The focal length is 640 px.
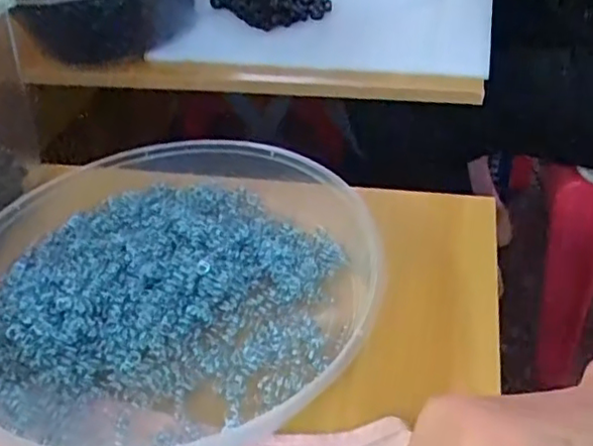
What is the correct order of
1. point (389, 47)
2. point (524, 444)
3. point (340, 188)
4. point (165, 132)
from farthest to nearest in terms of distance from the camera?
point (389, 47)
point (165, 132)
point (340, 188)
point (524, 444)

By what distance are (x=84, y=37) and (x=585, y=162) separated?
0.565m

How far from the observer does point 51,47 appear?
0.685m

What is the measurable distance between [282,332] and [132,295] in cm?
8.5

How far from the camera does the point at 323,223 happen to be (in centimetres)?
41.5

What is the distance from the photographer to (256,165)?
441 millimetres

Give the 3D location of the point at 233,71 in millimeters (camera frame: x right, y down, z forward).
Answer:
(-68, -164, 690)

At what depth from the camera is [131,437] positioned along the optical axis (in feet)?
1.046

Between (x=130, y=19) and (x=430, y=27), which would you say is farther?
(x=430, y=27)

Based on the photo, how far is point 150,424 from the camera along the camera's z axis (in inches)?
12.78

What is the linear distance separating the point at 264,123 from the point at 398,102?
158 millimetres

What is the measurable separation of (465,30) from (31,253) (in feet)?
1.918

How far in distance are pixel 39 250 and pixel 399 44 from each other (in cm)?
61.0

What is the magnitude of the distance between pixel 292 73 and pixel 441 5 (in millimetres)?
238

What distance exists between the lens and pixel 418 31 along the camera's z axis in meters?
0.834

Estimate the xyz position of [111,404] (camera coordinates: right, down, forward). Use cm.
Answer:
(-9.1, 8.9, 33.0)

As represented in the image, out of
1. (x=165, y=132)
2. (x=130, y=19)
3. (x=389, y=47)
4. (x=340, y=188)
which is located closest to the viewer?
(x=340, y=188)

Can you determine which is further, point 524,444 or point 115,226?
point 115,226

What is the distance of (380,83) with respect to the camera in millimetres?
644

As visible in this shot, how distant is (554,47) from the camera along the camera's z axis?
0.689 metres

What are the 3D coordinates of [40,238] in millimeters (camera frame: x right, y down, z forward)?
(-164, 9, 424)

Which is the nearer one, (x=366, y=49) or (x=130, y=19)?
(x=130, y=19)

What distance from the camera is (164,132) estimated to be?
0.754 m
